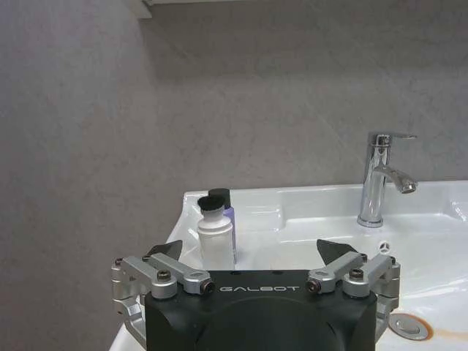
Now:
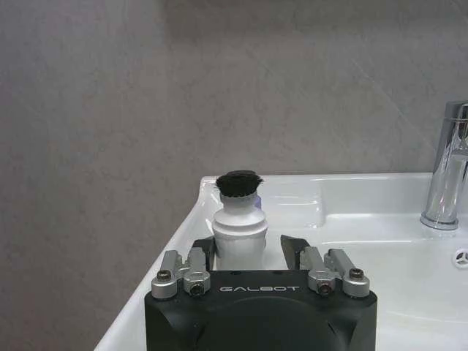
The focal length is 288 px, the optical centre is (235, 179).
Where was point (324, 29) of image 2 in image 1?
[279, 75]
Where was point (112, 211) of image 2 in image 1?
[105, 224]
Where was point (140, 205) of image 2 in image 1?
[130, 218]
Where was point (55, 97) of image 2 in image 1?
[55, 127]
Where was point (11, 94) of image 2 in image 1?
[13, 124]
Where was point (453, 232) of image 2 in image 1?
[379, 229]
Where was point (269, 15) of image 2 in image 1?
[236, 63]
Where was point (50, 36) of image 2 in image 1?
[51, 76]
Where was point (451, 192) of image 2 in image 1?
[376, 198]
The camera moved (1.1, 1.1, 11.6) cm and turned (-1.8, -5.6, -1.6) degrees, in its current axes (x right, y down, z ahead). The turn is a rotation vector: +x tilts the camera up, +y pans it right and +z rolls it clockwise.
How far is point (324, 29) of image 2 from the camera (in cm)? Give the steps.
Same point in image 1: (279, 75)
Lens distortion: small
With the camera's turn undone = (279, 75) rotated by (1.8, 5.6, 1.6) degrees = (312, 64)
Parallax in y = 64 - 29 = 35 px
Pixels from centre = 64 - 179 = -115 px
Depth = (focal length · move down - pixels from centre · move ahead) / parallax = (288 · 1.1 - (-115) · 11.6) / 35 = (316.8 - (-1334)) / 35 = 1650.8 / 35 = 47.2 cm
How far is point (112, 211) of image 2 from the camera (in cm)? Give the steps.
Same point in image 1: (105, 224)
Lens distortion: small
With the camera's turn undone = (105, 224) rotated by (1.8, 5.6, 1.6) degrees = (137, 210)
Parallax in x = 137 - 112 = 25 px
Pixels from centre = 137 - 235 = -98 px
Depth = (focal length · move right - pixels from centre · move ahead) / parallax = (288 · 1.1 - (-98) · 11.6) / 25 = (316.8 - (-1136.8)) / 25 = 1453.6 / 25 = 58.1 cm
